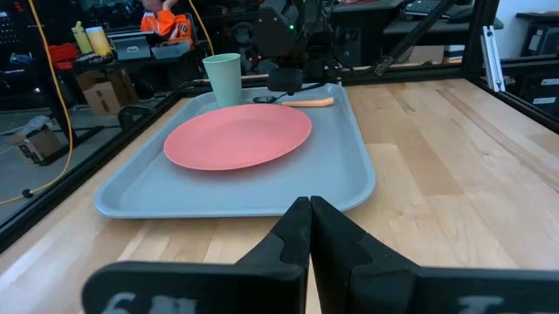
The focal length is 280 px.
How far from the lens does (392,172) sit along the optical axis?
375 mm

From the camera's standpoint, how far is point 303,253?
0.064 m

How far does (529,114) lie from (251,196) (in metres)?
0.499

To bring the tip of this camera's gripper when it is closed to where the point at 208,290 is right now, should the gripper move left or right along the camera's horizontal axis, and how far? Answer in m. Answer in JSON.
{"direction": "left", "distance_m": 0.020}

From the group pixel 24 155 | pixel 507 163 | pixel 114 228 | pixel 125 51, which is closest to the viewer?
pixel 114 228

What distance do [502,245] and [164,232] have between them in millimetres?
343

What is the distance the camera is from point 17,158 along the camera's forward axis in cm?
253.3

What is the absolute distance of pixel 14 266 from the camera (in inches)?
11.72

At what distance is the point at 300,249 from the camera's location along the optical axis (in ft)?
0.212

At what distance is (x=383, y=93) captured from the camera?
2.099 feet

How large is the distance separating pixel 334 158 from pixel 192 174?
0.210m

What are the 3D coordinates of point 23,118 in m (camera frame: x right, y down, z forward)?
(-3.094, -0.496, 3.343)

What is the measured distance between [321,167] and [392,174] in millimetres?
94

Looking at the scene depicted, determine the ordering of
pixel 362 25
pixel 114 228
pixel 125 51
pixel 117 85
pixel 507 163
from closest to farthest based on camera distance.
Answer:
pixel 114 228, pixel 507 163, pixel 362 25, pixel 125 51, pixel 117 85

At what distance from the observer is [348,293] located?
0.060m

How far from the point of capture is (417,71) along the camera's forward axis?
69.6cm

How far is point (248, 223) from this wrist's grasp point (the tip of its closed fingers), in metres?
0.219

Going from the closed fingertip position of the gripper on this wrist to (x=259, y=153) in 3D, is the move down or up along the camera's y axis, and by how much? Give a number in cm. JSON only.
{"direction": "up", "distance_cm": 2.9}

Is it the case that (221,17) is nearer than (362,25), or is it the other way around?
(362,25)

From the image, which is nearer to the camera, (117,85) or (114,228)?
(114,228)

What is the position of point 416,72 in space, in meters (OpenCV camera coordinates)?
(0.330, -0.214, 0.692)

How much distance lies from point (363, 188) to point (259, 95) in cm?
42.9

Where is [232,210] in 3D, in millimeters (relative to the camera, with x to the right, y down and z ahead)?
(-53, 55, 305)

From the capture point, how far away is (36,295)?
0.263m

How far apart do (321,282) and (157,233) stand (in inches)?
11.14

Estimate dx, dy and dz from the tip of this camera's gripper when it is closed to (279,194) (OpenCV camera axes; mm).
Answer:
(-14, 24, 247)

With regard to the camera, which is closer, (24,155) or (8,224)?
(8,224)
